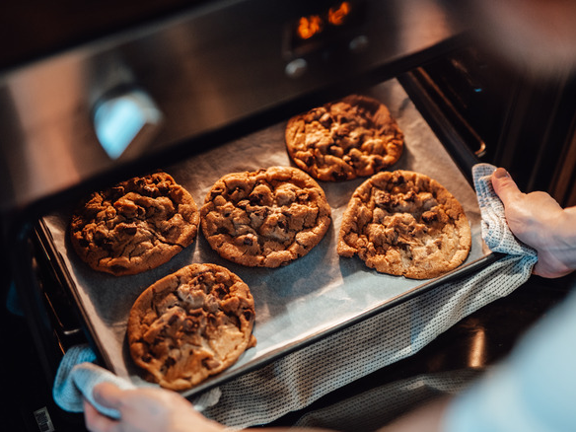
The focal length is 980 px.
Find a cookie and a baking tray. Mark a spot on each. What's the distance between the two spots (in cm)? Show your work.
Cookie: pixel (405, 226), depth ~ 104.4 cm
Baking tray: pixel (280, 289), depth ~ 100.2 cm
Gap across the image ~ 14.7 cm
Depth gap = 104.4 - 100.2 = 4.2 cm
Distance = sqrt(gap across the image**2 + depth gap**2) = sqrt(14.7**2 + 4.2**2) = 15.3 cm
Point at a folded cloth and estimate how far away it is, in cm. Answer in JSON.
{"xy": [333, 349], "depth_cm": 99.6}
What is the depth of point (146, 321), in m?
0.941
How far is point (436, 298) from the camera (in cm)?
100.6
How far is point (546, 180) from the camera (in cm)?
111.3
